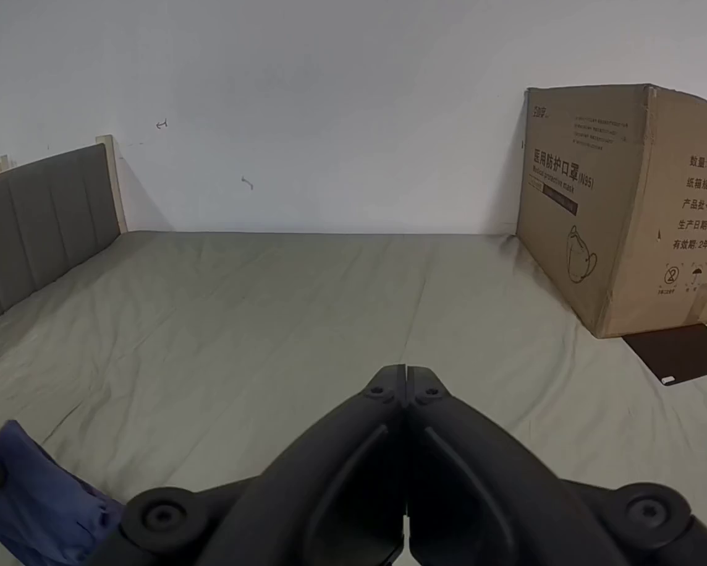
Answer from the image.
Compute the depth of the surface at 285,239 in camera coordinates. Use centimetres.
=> Estimated at 112.0 centimetres.
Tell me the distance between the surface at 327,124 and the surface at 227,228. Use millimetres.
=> 524 millimetres
